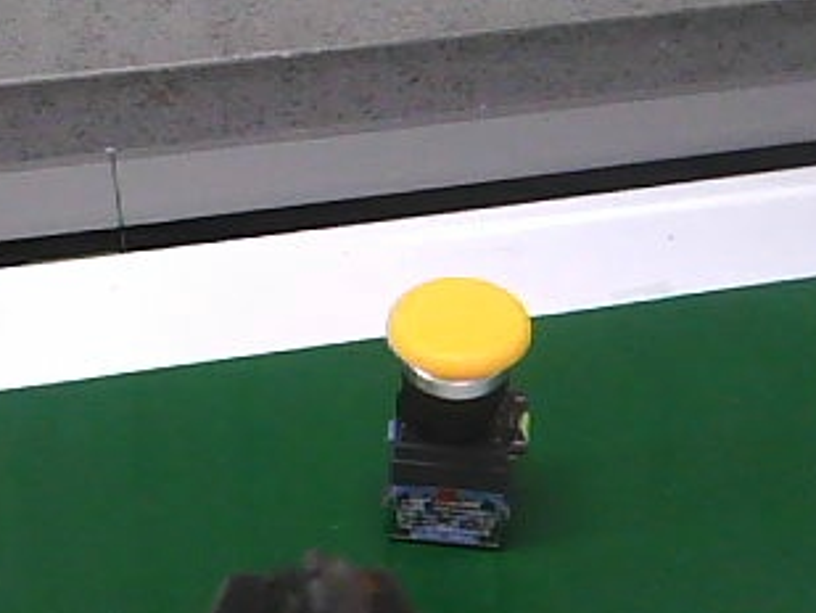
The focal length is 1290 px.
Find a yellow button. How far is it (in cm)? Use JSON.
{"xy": [458, 328], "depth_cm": 33.4}
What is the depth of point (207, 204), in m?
0.611
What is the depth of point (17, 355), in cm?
55.6
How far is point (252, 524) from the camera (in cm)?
38.7
